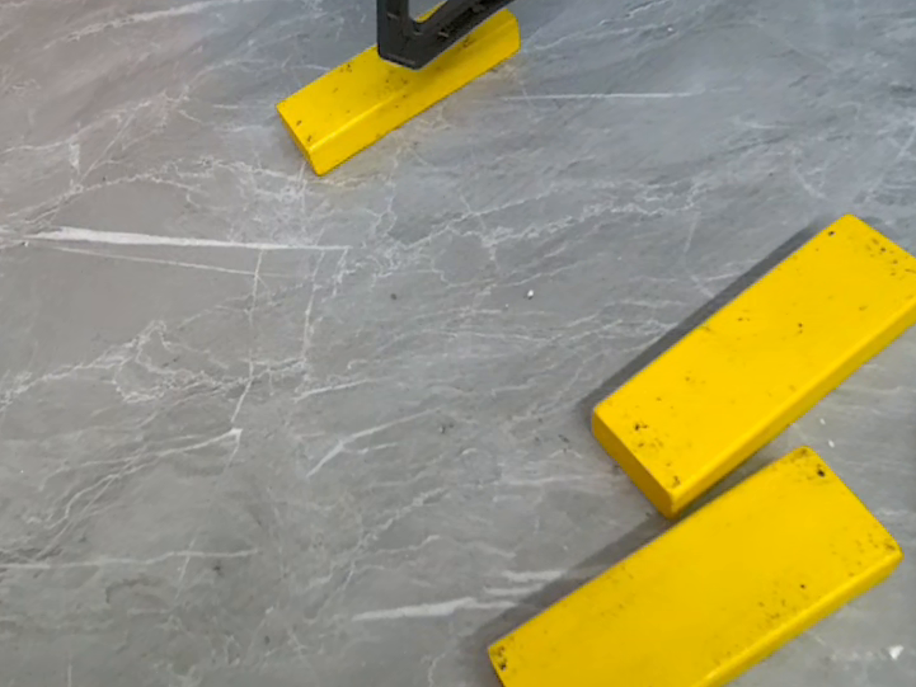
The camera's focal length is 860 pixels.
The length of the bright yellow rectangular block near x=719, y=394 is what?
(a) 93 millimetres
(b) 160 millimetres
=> a
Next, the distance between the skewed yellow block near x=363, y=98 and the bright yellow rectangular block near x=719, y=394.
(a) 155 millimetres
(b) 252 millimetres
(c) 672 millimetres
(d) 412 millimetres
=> a
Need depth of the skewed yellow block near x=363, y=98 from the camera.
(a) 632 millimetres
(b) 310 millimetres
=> b
